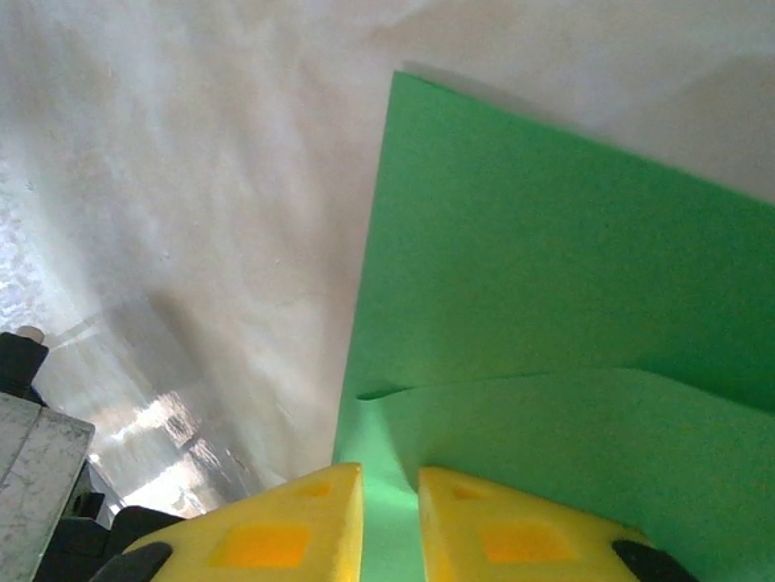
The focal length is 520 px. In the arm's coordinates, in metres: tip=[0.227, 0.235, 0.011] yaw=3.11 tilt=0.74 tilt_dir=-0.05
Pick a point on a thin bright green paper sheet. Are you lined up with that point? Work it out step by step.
Thin bright green paper sheet: pixel (533, 250)
Going straight down, the gripper lands at: (406, 484)
Error right in the image ≈ 0.019 m
Error up in the image ≈ 0.050 m
Image right, in the arm's axes = (cos(yaw), sin(yaw)) = (cos(3.11), sin(3.11)) = (-1.000, 0.032)
Image up, in the arm's axes = (-sin(yaw), cos(yaw)) = (-0.032, -1.000)
Move = error right * image right + error up * image up = 0.019 * (-1.000, 0.032) + 0.050 * (-0.032, -1.000) = (-0.021, -0.049) m
Target = tip + move = (0.227, 0.235) + (-0.021, -0.049) = (0.206, 0.186) m
Distance to move = sqrt((-0.021)^2 + (-0.049)^2) = 0.053 m
Lined up (within 0.02 m)? 0.053 >= 0.02, so no
